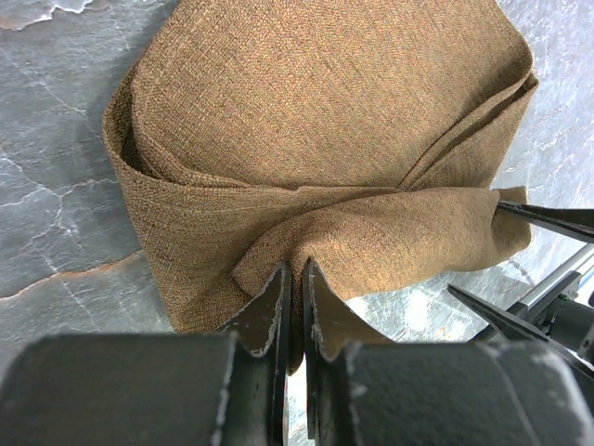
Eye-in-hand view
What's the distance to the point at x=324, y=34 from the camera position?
~15.7 cm

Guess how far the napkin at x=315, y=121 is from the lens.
~16.9 cm

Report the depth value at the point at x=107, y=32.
~10.7 cm

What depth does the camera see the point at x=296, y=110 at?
~16.1 cm

